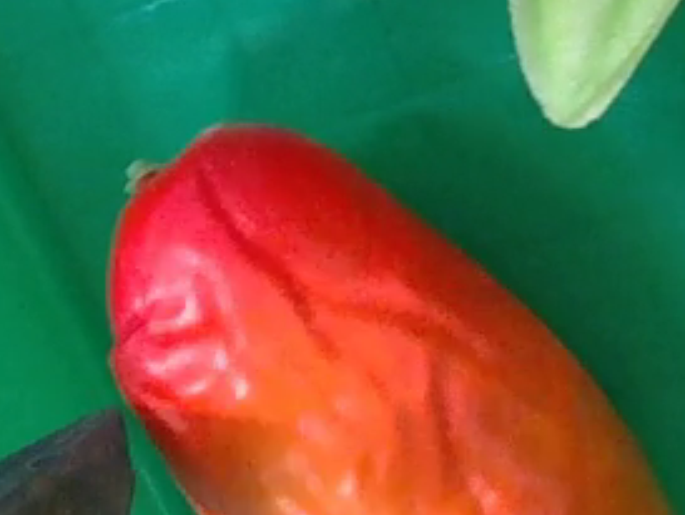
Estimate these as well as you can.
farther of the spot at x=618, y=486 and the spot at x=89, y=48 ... The spot at x=89, y=48.
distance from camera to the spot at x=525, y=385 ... 14 centimeters.
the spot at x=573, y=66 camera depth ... 11 centimeters.
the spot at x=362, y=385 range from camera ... 14 centimeters.
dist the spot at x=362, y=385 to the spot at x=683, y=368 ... 6 centimeters.
